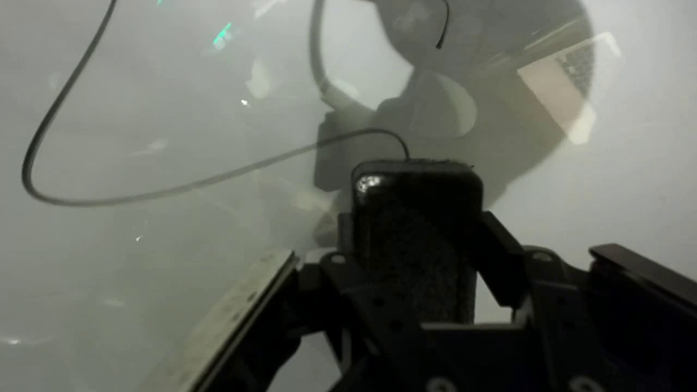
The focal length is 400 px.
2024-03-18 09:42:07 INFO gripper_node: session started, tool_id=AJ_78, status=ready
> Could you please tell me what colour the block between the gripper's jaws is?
The block is black.
> Less than 0.05 m from the camera: is that where the spot at (543, 354) is? Return a boolean.
False
> Distance of the black block-shaped eraser seen at (417, 213) from the lens?
~0.155 m
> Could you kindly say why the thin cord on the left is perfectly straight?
It isn't straight; it curves.
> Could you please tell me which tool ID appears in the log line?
The tool ID in the log line is AJ_78.
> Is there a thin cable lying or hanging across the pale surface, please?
Yes, there is.
